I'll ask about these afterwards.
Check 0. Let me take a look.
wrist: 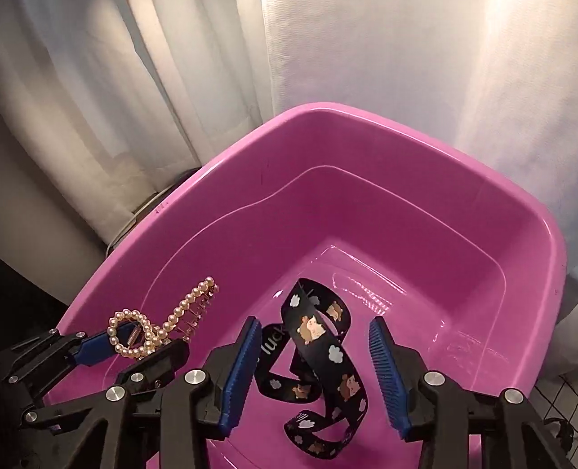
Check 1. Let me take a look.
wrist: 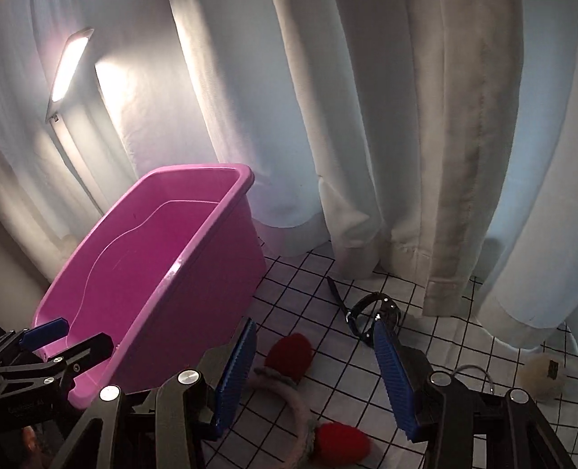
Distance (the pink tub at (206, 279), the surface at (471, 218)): 29.6 centimetres.
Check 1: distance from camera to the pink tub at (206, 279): 31.1 centimetres.
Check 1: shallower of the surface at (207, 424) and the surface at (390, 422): The surface at (207, 424).
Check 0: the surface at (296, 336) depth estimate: 14.1 centimetres.
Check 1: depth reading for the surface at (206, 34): 24.3 centimetres.
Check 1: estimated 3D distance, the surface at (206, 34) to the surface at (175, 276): 26.6 centimetres.
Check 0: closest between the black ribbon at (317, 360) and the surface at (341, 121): The black ribbon at (317, 360).
